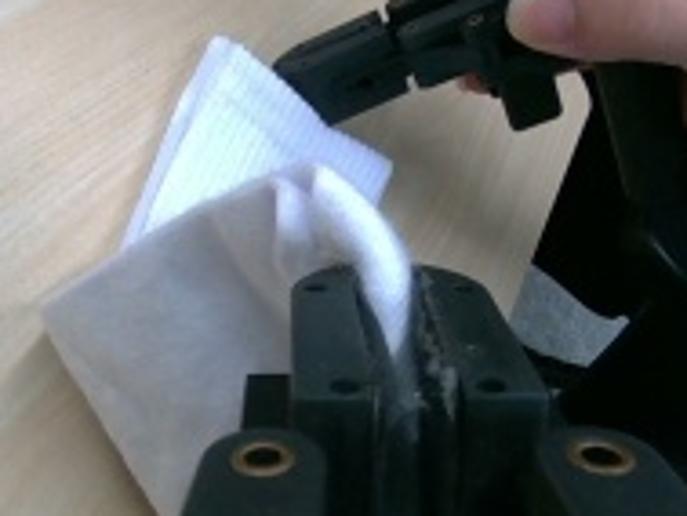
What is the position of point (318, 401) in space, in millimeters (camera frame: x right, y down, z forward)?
(-3, 14, 77)

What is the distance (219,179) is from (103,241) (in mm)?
49

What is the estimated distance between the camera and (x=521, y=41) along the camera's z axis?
22.2 cm

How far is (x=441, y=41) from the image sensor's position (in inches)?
9.42

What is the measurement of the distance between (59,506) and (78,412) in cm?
2.2

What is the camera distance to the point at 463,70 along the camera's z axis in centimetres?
24.4

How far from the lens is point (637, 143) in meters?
0.273

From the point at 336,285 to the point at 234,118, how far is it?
0.164 metres

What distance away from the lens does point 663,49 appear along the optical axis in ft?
0.702

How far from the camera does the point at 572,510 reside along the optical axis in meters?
0.063

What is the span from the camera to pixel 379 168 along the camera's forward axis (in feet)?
0.975

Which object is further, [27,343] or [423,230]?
[423,230]

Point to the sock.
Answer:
(187, 314)

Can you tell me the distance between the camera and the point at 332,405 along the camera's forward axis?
77 mm

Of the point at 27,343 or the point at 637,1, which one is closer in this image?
the point at 27,343

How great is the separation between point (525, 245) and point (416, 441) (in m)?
0.274

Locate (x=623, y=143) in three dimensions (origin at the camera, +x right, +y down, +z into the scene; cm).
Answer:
(9.7, -3.9, 27.7)

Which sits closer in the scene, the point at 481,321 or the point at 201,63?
the point at 481,321
